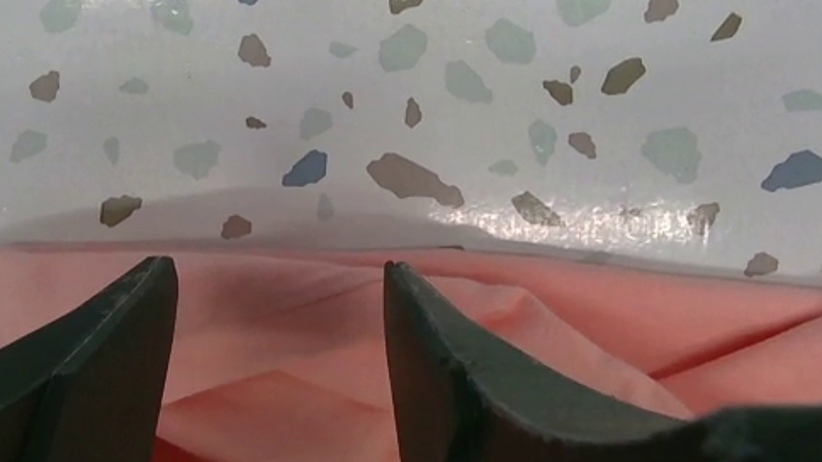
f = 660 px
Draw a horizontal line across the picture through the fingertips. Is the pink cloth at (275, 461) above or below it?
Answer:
below
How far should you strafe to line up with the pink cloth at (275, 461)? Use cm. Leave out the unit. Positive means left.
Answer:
0.3
